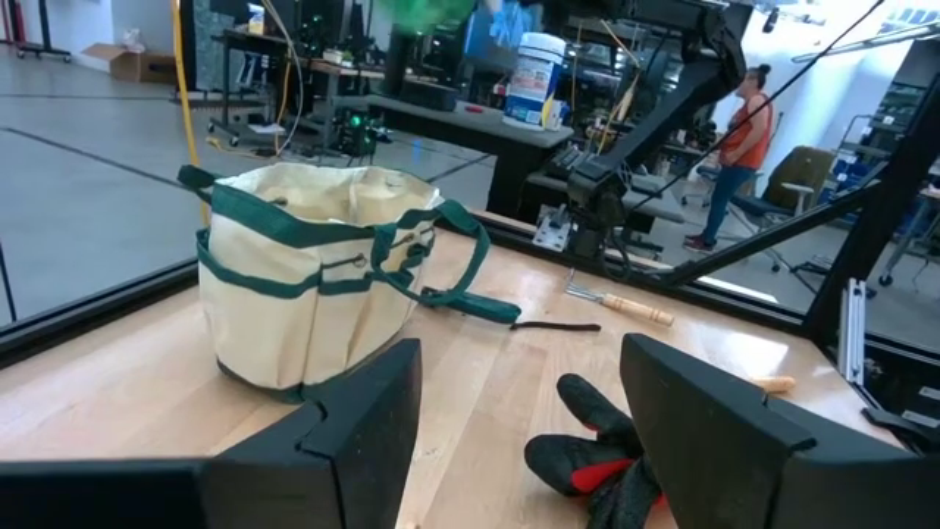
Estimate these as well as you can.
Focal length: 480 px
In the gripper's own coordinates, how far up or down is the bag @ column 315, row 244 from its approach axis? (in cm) It's 3.2 cm down in the gripper's frame.
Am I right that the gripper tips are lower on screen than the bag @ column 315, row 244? Yes.
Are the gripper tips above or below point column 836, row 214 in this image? The gripper tips appear below point column 836, row 214 in the image.
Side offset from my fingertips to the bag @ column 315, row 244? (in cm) From here, 11.1 cm left.
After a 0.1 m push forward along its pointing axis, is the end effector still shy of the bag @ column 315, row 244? Yes.
